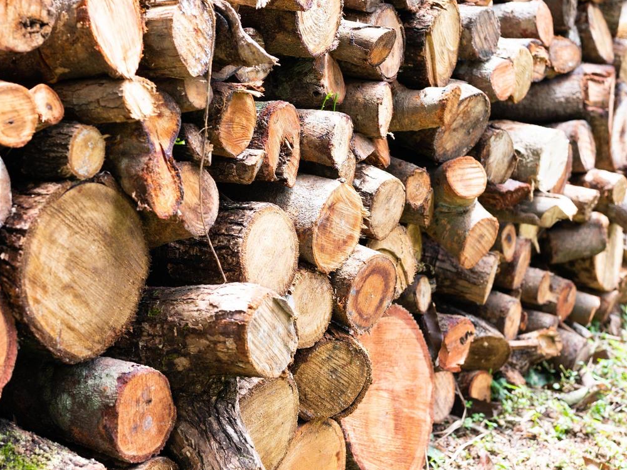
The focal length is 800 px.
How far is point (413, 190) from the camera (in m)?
3.504
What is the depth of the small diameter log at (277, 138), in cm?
270.5
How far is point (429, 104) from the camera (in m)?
3.387
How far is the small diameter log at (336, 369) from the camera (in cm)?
295.5
